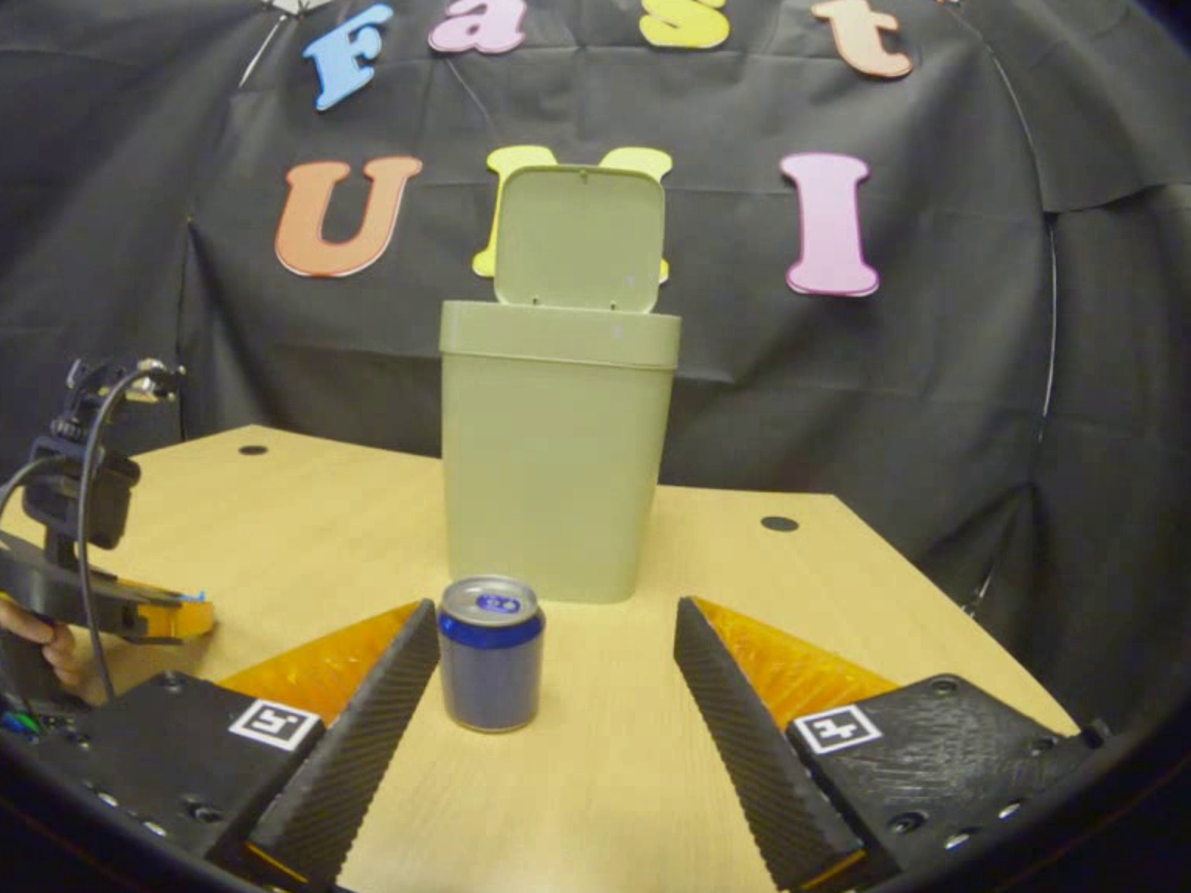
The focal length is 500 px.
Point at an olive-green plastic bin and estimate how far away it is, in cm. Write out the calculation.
Position in the image: (564, 350)
Opposite edges: (442, 369), (669, 394)
Apparent size = √((669 - 442)² + (394 - 369)²) = 228 px
Actual size ≈ 18.4 cm
Distance = focal length · actual size / apparent size = 500 · 18.4 / 228 = 40.4 cm
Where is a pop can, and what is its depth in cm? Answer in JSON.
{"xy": [488, 614], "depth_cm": 24.2}
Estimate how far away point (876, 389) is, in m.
0.72
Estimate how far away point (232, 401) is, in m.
0.93
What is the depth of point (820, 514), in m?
0.65
